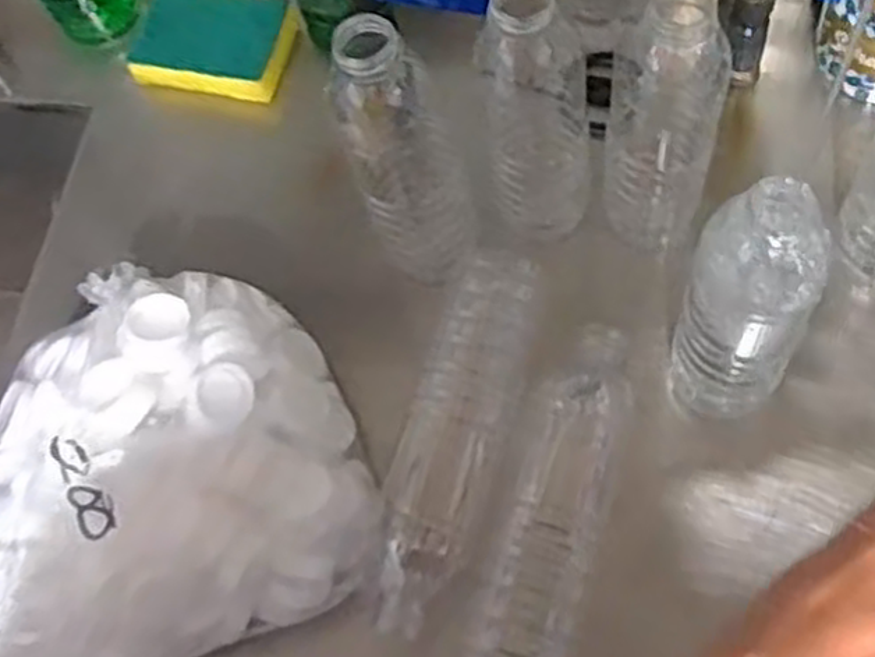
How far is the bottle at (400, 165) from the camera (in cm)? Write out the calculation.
Edges: (344, 19), (447, 279)
Actual span ≈ 15.4 cm
Span in the image = √((447 - 344)² + (279 - 19)²) = 280 px
Focal length ≈ 990 px
Distance = focal length × actual span / span in the image = 990 × 15.4 / 280 = 54.5 cm
